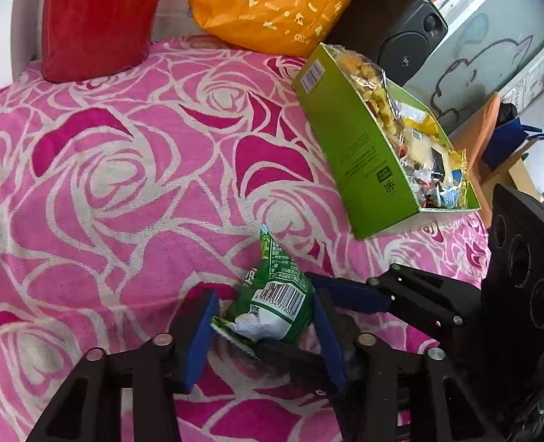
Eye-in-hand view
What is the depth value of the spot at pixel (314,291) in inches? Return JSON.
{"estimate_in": 5}
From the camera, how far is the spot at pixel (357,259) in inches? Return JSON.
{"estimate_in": 7}
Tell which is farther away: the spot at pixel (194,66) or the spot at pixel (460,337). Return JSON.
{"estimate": "spot at pixel (194,66)"}
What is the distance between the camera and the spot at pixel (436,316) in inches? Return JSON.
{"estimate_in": 4}
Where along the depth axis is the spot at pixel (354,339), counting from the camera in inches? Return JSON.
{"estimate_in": 3}
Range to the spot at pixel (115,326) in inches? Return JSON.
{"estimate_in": 4}
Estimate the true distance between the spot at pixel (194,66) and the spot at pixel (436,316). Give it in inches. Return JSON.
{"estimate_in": 12}
